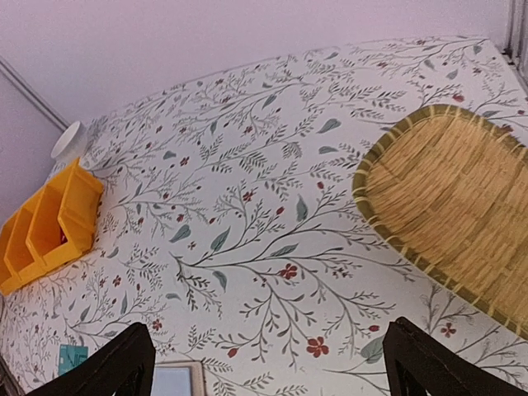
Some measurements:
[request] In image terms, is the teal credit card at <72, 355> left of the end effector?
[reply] Yes.
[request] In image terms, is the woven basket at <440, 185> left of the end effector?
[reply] No.
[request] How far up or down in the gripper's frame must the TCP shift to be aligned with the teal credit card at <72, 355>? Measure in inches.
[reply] 9.9 inches down.
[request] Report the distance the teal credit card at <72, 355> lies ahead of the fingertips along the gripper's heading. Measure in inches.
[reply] ~4.4 inches.
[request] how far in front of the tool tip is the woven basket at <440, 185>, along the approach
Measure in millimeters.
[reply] ~149 millimeters.
